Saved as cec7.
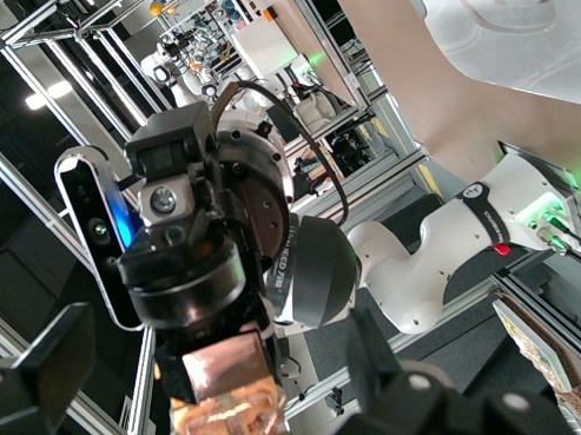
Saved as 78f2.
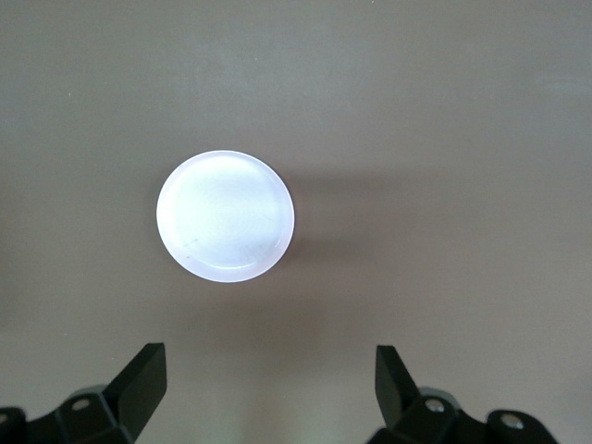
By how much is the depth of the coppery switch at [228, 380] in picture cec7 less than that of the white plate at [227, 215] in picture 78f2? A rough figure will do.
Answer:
24 centimeters
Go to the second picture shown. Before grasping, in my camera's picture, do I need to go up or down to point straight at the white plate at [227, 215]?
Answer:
up
